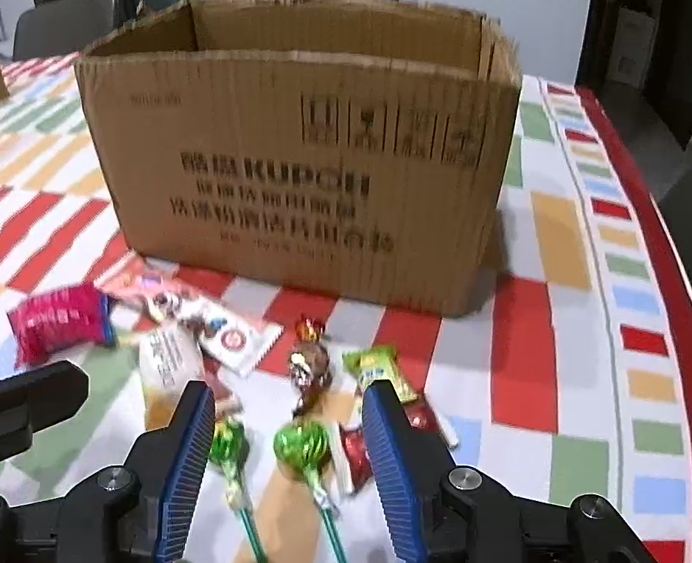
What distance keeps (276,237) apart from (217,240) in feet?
0.137

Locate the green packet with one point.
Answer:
(382, 371)

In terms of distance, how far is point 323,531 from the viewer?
18.6cm

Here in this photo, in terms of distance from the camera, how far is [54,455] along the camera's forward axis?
19.7 cm

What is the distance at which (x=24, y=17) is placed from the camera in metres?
0.753

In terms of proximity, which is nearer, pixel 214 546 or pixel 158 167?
pixel 214 546

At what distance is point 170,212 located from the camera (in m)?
0.261

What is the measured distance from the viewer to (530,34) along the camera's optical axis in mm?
1167

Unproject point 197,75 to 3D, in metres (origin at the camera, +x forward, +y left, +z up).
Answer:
(0.189, 0.067, 0.097)

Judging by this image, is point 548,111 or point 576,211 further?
point 548,111

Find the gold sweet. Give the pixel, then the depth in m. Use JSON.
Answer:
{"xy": [309, 364], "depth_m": 0.233}

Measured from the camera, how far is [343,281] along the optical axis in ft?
0.887

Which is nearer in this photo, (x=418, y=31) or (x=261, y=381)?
(x=261, y=381)

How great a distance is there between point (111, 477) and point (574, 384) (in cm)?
25.1

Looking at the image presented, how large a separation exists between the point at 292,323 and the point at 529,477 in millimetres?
162

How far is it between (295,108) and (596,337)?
0.233 meters

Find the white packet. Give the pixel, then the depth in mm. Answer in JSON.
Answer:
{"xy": [208, 327], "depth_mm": 254}

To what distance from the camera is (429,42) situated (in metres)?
0.286

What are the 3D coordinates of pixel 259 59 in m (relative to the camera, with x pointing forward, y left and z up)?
(0.178, 0.036, 0.096)

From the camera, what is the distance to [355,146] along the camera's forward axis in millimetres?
201

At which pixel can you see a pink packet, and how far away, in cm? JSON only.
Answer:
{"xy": [57, 323], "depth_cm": 22.8}
